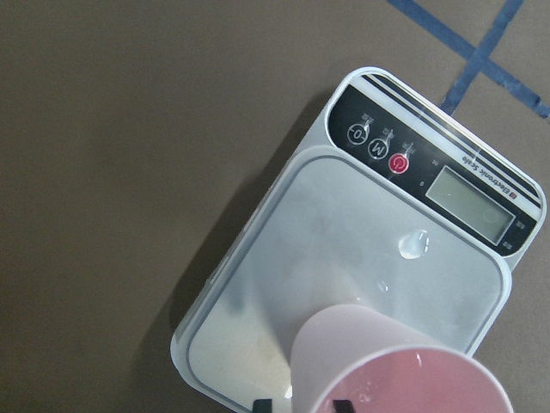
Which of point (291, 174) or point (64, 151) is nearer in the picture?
point (291, 174)

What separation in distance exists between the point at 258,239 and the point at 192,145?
7.3 centimetres

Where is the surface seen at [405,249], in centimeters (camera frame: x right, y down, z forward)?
(7.0, 2.2, 21.6)

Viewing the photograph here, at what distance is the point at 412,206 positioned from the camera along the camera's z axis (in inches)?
8.48

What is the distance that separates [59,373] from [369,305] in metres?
0.187

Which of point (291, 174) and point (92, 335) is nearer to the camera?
point (291, 174)

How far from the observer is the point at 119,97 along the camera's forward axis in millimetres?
233

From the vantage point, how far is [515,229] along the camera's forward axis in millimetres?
236

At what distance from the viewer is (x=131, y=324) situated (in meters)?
0.240

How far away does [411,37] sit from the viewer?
24.6 centimetres

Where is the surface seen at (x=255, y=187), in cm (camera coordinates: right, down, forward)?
(-1.2, -1.3, 24.3)

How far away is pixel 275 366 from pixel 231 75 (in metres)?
0.168

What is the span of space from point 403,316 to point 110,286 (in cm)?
17.0

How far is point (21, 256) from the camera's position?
233mm

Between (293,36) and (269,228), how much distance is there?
0.118m

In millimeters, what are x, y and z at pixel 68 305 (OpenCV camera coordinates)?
(-123, 57, 236)

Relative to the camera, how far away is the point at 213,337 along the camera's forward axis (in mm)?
213

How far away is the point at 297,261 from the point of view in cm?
21.3

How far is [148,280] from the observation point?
0.240m

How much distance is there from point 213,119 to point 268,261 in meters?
0.092

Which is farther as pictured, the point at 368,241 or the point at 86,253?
the point at 86,253
